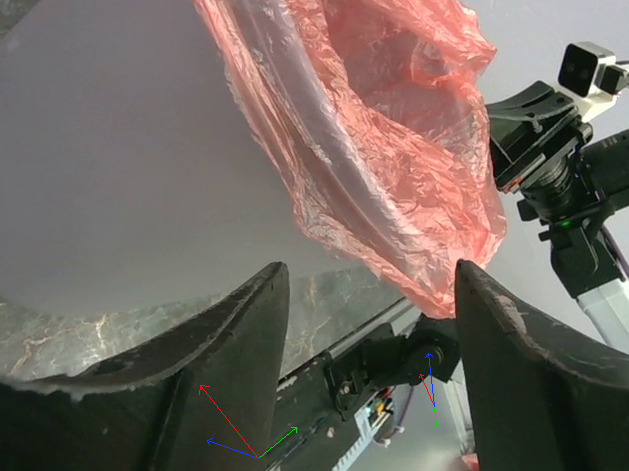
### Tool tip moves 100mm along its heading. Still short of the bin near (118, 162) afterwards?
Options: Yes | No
No

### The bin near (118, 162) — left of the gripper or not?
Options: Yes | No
Yes

